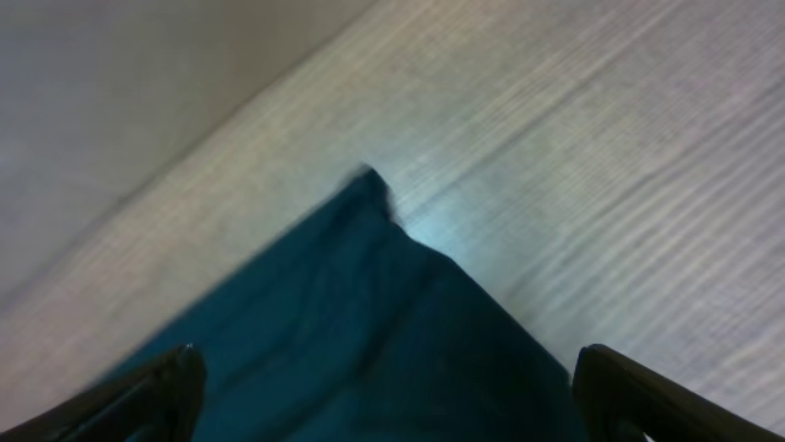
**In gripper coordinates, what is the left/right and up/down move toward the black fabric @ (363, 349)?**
0.8 inches left, 5.5 inches down

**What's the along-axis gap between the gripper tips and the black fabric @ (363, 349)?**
Approx. 6.2 inches

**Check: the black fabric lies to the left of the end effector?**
Yes

